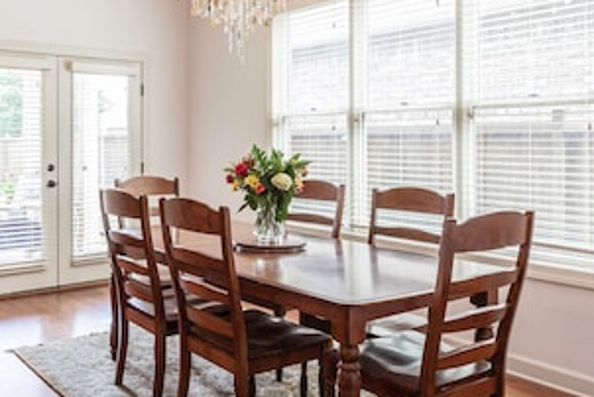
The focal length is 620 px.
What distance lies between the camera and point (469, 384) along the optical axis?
7.15 feet

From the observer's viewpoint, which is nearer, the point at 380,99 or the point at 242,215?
the point at 380,99

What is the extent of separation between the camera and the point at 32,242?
469cm

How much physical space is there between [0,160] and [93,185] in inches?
32.1

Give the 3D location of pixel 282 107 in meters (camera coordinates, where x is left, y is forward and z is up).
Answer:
(0.13, 4.79, 0.71)

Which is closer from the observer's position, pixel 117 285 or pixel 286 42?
pixel 117 285

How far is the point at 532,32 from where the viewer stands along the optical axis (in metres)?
3.33

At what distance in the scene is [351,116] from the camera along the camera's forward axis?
4.25 m

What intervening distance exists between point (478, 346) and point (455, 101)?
5.99ft

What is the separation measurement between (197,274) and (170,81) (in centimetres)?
354

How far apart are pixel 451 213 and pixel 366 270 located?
19.7 inches

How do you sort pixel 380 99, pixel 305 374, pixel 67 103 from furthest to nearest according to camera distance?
pixel 67 103 → pixel 380 99 → pixel 305 374

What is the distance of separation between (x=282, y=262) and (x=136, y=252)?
0.68 meters

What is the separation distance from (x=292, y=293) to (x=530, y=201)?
1.79 m

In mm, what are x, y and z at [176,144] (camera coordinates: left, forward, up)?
(1130, 5593, 503)

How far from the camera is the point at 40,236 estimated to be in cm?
474

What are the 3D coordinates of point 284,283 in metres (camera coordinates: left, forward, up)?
(0.06, 2.17, -0.29)

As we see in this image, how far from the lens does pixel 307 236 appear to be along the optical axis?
3196mm

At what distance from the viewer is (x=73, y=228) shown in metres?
4.94

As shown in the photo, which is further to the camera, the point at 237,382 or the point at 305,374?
the point at 305,374

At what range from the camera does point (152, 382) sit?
3.09 m

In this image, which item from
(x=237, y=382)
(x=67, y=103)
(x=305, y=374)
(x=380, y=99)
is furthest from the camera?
(x=67, y=103)

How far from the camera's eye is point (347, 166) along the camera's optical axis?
170 inches
